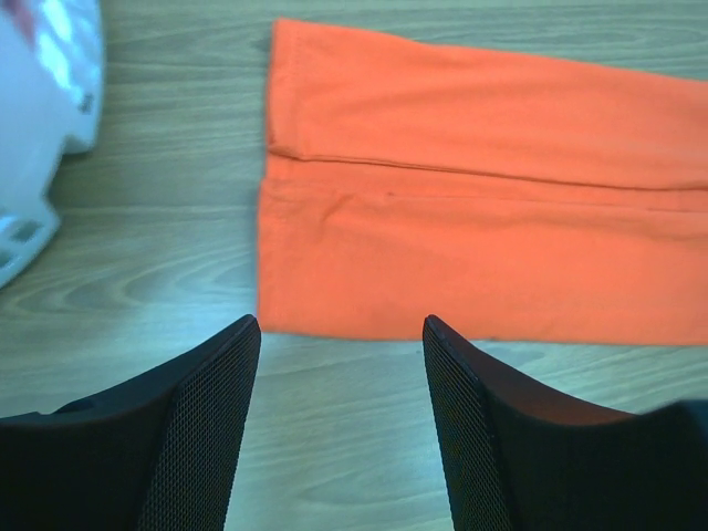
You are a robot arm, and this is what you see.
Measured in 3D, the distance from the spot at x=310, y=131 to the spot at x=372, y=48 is 83mm.
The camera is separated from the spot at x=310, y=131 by 308mm.
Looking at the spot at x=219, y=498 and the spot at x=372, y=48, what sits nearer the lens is the spot at x=219, y=498.
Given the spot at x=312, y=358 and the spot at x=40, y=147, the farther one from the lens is the spot at x=312, y=358.
